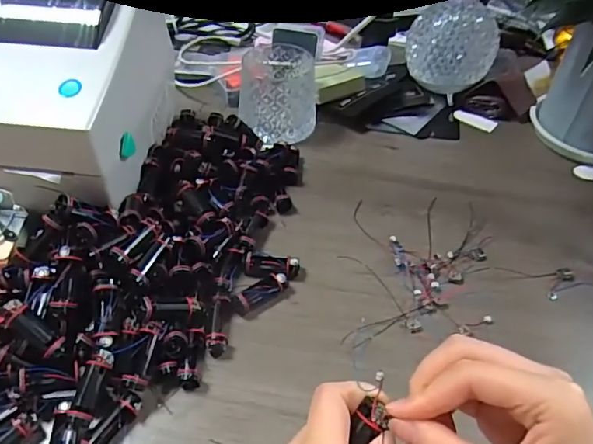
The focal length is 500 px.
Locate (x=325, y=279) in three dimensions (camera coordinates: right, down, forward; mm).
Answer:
(24, 50, 437)

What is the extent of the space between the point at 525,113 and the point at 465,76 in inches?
3.28

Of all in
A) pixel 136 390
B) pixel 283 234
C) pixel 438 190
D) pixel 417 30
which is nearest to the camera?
pixel 136 390

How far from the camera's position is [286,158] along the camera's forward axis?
0.524m

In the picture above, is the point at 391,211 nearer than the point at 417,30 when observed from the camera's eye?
Yes

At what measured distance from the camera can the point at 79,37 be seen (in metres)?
0.408

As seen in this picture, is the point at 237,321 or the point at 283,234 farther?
the point at 283,234

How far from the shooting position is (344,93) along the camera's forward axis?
603 millimetres

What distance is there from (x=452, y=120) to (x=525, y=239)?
19.3 cm

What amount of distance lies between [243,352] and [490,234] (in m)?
0.258

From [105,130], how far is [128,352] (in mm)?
173

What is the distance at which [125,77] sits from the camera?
41.9 cm

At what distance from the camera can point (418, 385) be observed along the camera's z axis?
24.6 cm

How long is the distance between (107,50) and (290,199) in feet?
0.689

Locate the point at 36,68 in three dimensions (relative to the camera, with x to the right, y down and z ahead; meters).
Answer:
(-0.211, -0.125, 0.399)

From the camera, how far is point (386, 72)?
0.650 metres

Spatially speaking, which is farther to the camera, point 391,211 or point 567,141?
point 567,141

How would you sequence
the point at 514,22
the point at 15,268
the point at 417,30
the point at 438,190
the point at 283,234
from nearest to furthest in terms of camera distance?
the point at 15,268, the point at 283,234, the point at 438,190, the point at 417,30, the point at 514,22

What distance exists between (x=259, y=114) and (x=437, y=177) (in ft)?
0.663

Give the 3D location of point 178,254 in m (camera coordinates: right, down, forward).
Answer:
(-0.095, 0.027, 0.400)

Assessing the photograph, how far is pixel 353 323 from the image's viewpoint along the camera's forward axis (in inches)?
16.04

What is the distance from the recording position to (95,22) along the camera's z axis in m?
0.412

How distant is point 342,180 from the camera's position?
52.9 cm
